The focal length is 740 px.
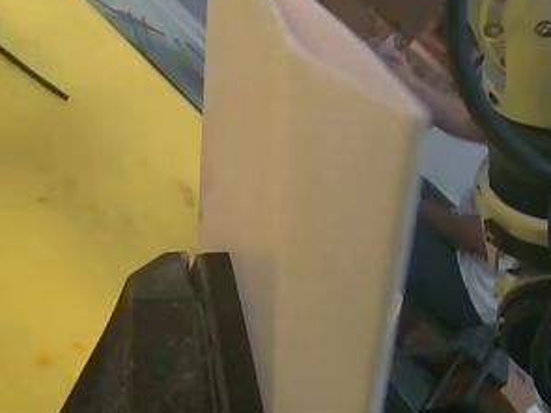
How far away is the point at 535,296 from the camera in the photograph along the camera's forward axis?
301mm

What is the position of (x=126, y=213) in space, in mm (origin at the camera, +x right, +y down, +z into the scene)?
(-68, 4, 326)

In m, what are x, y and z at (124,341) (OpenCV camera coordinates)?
(-0.014, 0.013, 0.068)

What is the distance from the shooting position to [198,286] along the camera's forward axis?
0.08m

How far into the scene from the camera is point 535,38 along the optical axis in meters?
0.23

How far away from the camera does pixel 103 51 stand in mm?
437

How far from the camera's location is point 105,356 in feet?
0.23

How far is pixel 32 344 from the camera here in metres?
0.23

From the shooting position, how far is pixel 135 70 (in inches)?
17.89

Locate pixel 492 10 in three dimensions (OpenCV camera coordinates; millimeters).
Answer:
(62, -57, 229)

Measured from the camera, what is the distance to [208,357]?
2.61 inches

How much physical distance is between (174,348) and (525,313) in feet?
0.85

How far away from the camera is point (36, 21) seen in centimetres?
39.8
